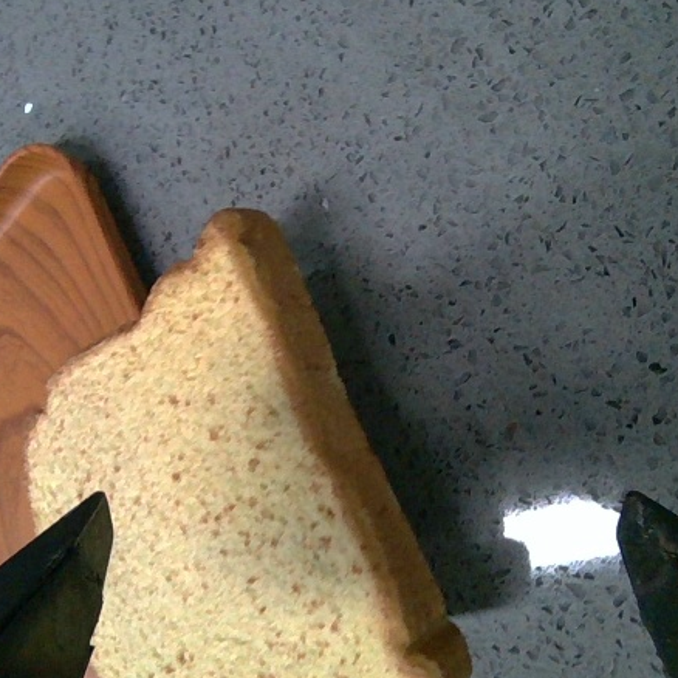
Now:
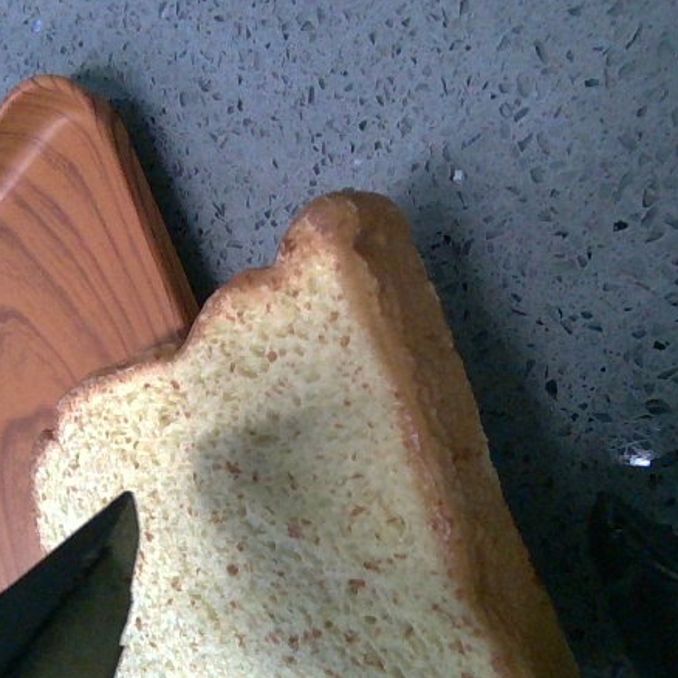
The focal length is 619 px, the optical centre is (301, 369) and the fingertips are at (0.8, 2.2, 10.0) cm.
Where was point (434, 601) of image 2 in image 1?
[298, 460]
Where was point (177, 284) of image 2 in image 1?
[137, 293]
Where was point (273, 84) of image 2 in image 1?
[201, 145]
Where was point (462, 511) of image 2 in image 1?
[310, 398]
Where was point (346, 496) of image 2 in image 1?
[243, 402]
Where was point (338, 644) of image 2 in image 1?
[246, 511]
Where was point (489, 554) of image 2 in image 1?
[332, 428]
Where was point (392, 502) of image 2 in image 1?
[270, 398]
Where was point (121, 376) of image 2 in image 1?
[95, 351]
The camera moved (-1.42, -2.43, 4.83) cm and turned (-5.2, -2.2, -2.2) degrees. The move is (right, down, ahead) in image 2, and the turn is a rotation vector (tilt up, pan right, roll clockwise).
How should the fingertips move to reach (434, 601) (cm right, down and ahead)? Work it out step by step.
Same point in image 1: (298, 460)
Lens distortion: small
Without the rotation = (298, 460) rotated by (5.2, 2.2, 2.2) degrees = (319, 404)
Parallax in y = 404 - 601 = -197 px
Pixels from centre = 404 - 369 = 35 px
Depth = (focal length × move down - pixels from centre × move ahead) / parallax = (619 × (-2.43) - 35 × 4.83) / (-197) = (-1504.17 - 169.05) / (-197) = -1673.22 / (-197) = 8.5 cm
Right of the camera = (x - centre x) × depth / focal length = (434 - 301) × 8.5 / 619 = 1.8 cm
Down from the camera = (y - centre y) × depth / focal length = (601 - 369) × 8.5 / 619 = 3.2 cm
Offset = (right, down, depth) - fingertips = (1.8, 3.2, 8.5) - (0.8, 2.2, 10.0) = (1.0, 1.0, -1.5) cm
Between the fingers? yes
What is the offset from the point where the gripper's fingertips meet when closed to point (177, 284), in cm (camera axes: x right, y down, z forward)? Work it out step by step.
Same point in image 1: (137, 293)
Lens distortion: small
Without the rotation = (137, 293) rotated by (5.2, 2.2, 2.2) degrees = (164, 230)
Parallax in y = 230 - 284 = -54 px
Pixels from centre = 230 - 369 = -139 px
Depth = (focal length × move down - pixels from centre × move ahead) / parallax = (619 × (-2.43) - (-139) × 4.83) / (-54) = (-1504.17 - (-671.37)) / (-54) = -832.8 / (-54) = 15.4 cm
Right of the camera = (x - centre x) × depth / focal length = (177 - 301) × 15.4 / 619 = -3.1 cm
Down from the camera = (y - centre y) × depth / focal length = (284 - 369) × 15.4 / 619 = -2.1 cm
Offset = (right, down, depth) - fingertips = (-3.1, -2.1, 15.4) - (0.8, 2.2, 10.0) = (-3.9, -4.3, 5.4) cm
Between the fingers? no
